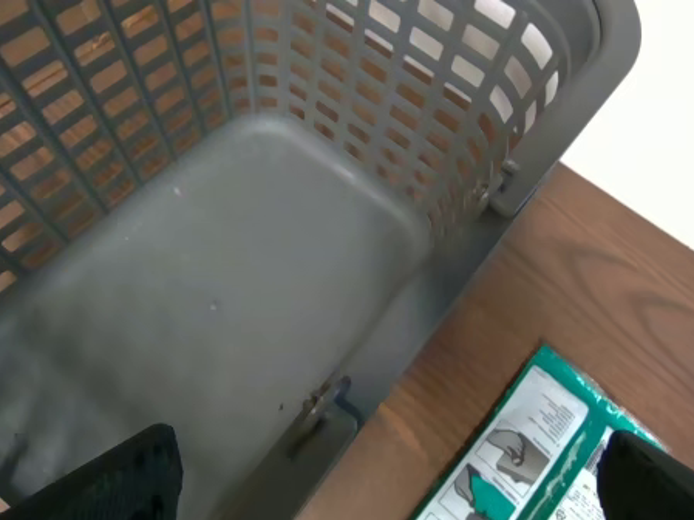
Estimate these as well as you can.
Q: To close up the packing gap between the gripper and the green pack at pixel x=510, y=505, which direction should the green pack at pixel x=510, y=505 be pushed, as seen from the camera, right or left?
A: left
Q: Nudging the grey basket at pixel x=61, y=93 so it sits further from the image's vertical centre line means moving it which way, right or left?
A: left
